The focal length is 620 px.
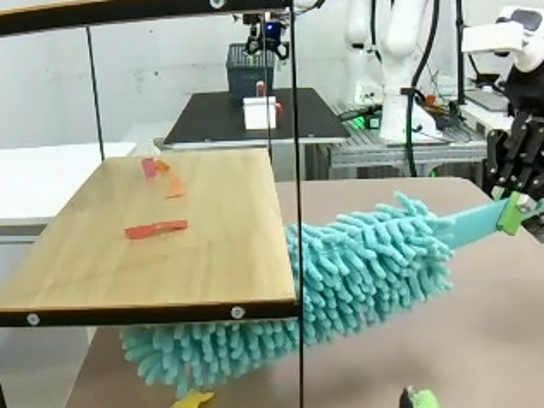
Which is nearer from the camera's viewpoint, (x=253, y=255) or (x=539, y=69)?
(x=253, y=255)

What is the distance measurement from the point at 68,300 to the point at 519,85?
443 mm

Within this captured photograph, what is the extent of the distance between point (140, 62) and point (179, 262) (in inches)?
132.72

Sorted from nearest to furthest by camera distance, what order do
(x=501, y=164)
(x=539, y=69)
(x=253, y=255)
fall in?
1. (x=253, y=255)
2. (x=539, y=69)
3. (x=501, y=164)

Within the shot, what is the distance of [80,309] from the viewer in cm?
35.8

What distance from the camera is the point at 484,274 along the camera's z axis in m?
0.759

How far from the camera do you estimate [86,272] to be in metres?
0.404

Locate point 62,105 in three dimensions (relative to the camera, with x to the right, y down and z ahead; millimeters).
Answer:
(-1233, -596, 3551)

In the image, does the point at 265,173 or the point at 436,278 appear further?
the point at 265,173

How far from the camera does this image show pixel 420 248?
1.635 ft

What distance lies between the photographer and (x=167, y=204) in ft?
1.762

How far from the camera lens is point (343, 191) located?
43.01 inches

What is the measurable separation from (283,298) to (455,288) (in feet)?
1.393

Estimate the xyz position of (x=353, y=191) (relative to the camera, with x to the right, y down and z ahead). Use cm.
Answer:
(14.4, -2.2, 109.1)

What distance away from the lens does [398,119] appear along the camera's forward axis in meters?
2.061

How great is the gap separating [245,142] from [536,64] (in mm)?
1470

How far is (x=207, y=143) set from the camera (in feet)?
6.374

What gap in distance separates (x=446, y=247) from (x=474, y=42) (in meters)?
0.193

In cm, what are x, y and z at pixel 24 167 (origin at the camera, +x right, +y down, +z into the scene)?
(-56.3, -8.7, 135.3)

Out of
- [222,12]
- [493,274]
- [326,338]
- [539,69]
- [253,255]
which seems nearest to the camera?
[222,12]

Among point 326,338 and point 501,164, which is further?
point 501,164

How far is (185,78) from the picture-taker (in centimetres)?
363.4

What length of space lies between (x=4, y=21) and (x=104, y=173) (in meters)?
0.339
